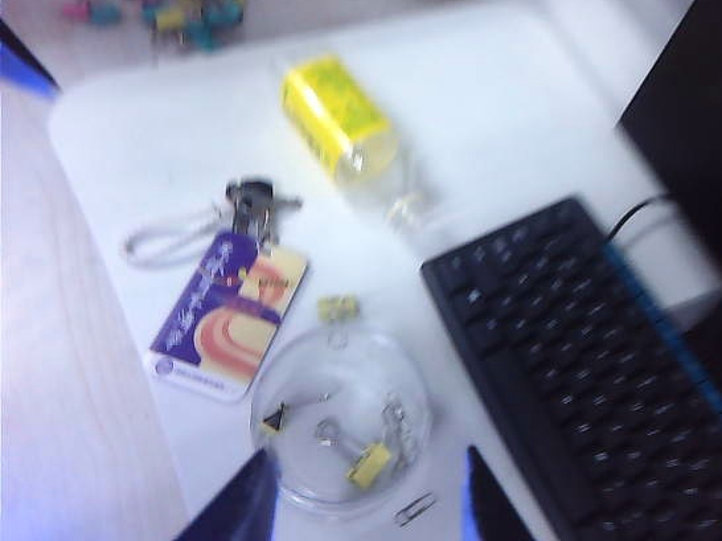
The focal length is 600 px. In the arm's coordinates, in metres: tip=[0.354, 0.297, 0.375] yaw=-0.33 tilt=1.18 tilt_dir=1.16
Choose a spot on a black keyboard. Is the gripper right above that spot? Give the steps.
Black keyboard: pixel (630, 449)
Going straight down, the gripper lands: below the picture
Offset right in the picture ≈ 0.187 m
Offset up in the picture ≈ 0.083 m
Picture right, in the arm's axes = (cos(yaw), sin(yaw)) = (cos(-0.33), sin(-0.33)) = (0.946, -0.324)
Picture up, in the arm's axes = (-sin(yaw), cos(yaw)) = (0.324, 0.946)
Move = offset right × picture right + offset up × picture up = 0.187 × (0.946, -0.324) + 0.083 × (0.324, 0.946) = (0.204, 0.018) m
New position = tip + move = (0.354, 0.297) + (0.204, 0.018) = (0.558, 0.315) m
Distance to move = √(0.204² + 0.018²) = 0.205 m
Lined up (within 0.02 m)? 0.205 ≥ 0.02, so no
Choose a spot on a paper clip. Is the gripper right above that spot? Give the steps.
Paper clip: pixel (421, 504)
Going straight down, the gripper lands: below the picture
Offset right in the picture ≈ 0.060 m
Offset up in the picture ≈ 0.049 m
Picture right, in the arm's axes = (cos(yaw), sin(yaw)) = (cos(-0.33), sin(-0.33)) = (0.946, -0.324)
Picture up, in the arm's axes = (-sin(yaw), cos(yaw)) = (0.324, 0.946)
Move = offset right × picture right + offset up × picture up = 0.060 × (0.946, -0.324) + 0.049 × (0.324, 0.946) = (0.073, 0.027) m
New position = tip + move = (0.354, 0.297) + (0.073, 0.027) = (0.427, 0.324) m
Distance to move = √(0.073² + 0.027²) = 0.078 m
Lined up (within 0.02 m)? 0.078 ≥ 0.02, so no
